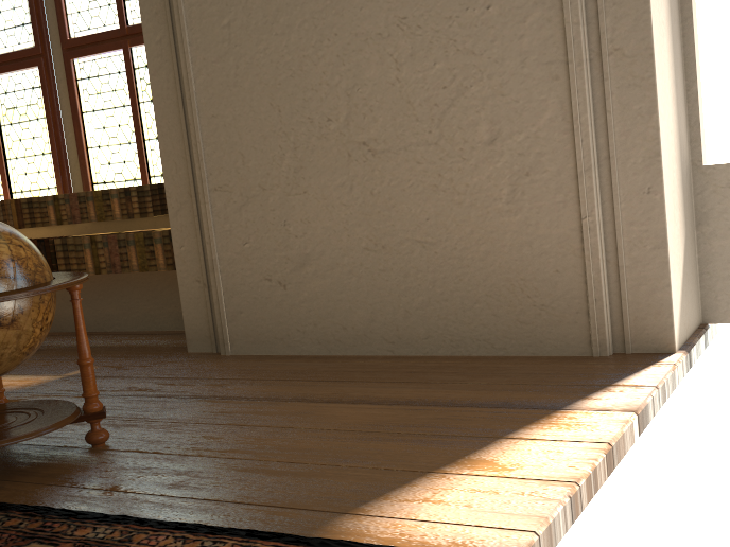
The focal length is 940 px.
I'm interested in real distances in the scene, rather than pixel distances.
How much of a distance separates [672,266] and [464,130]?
163cm

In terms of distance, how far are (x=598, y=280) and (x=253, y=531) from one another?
10.4 ft

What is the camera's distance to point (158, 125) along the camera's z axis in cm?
775

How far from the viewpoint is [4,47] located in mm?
9722

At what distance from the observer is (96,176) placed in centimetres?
940

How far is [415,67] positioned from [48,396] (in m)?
3.53

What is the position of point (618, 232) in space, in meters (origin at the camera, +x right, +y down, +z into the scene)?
(1.63, -0.26, 6.02)

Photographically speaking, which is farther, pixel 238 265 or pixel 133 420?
pixel 238 265

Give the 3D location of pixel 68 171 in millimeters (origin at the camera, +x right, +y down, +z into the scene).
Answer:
(-2987, -1031, 9570)

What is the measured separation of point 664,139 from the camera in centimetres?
592

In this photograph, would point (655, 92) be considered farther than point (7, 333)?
Yes

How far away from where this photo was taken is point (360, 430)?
5.08 m

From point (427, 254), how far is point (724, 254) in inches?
82.9

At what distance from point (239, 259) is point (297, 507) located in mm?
3654

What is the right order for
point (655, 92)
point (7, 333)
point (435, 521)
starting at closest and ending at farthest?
point (435, 521) → point (7, 333) → point (655, 92)

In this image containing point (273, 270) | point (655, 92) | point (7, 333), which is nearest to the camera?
point (7, 333)

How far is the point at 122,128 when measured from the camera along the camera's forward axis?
9.12m

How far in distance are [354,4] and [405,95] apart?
745mm

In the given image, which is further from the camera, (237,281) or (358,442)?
(237,281)

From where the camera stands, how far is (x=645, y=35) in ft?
18.9

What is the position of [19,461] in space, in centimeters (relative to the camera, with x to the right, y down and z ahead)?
(-191, 105, 526)

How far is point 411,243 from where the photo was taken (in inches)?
263

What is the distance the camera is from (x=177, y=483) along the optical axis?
14.9 ft
